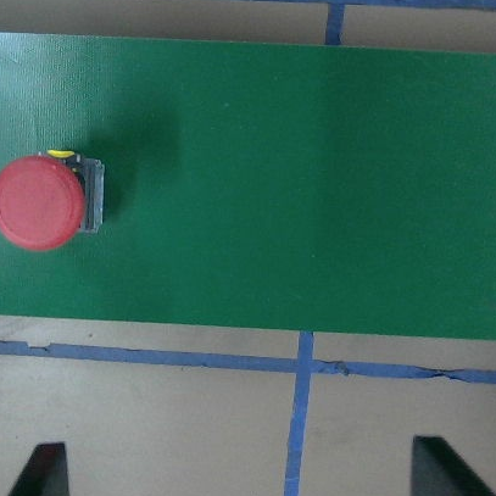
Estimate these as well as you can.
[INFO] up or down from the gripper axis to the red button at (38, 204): up
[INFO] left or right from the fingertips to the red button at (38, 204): left
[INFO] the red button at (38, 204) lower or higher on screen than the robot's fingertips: higher
